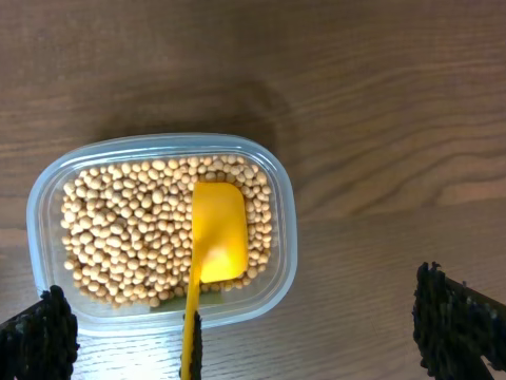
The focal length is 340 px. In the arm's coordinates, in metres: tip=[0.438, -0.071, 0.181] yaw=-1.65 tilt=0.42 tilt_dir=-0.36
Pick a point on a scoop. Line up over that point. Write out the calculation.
Scoop: pixel (219, 216)
Spot straight below the gripper: (209, 241)
Error right in the image ≈ 0.007 m
Error up in the image ≈ 0.015 m
Image right, in the arm's axes = (cos(yaw), sin(yaw)) = (cos(-1.65), sin(-1.65)) = (-0.079, -0.997)
Image up, in the arm's axes = (-sin(yaw), cos(yaw)) = (0.997, -0.079)
Move = error right × image right + error up × image up = 0.007 × (-0.079, -0.997) + 0.015 × (0.997, -0.079) = (0.014, -0.008) m
New position = tip + move = (0.438, -0.071) + (0.014, -0.008) = (0.452, -0.079) m
Distance to move = √(0.014² + (-0.008)²) = 0.016 m
Lined up before the move (within 0.02 m)? 0.016 < 0.02, so yes
